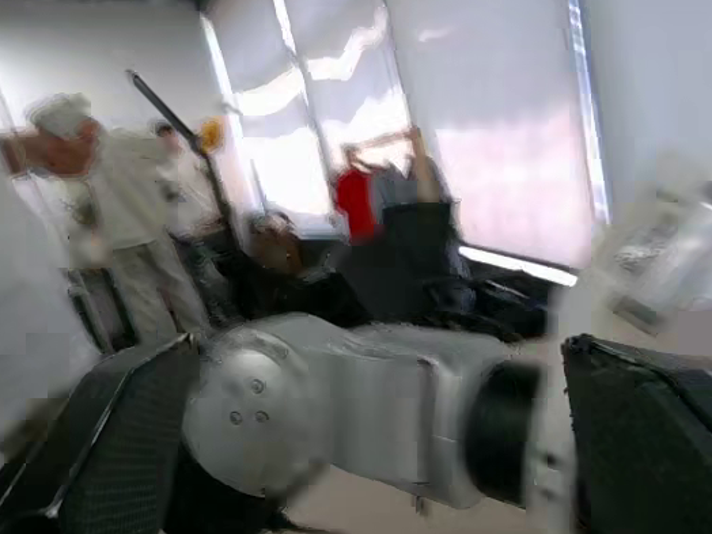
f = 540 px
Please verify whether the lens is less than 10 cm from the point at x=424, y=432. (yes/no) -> no
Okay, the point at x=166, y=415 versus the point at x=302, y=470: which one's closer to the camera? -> point at x=166, y=415
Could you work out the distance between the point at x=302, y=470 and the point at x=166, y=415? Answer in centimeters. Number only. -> 13.3
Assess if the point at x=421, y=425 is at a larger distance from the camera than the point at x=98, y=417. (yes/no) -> yes
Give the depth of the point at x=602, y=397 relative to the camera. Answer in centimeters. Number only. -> 8.7
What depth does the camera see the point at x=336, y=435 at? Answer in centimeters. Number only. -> 19.6
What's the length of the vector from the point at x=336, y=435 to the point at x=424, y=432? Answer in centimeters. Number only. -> 3.5
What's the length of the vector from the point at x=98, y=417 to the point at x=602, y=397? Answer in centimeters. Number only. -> 7.5
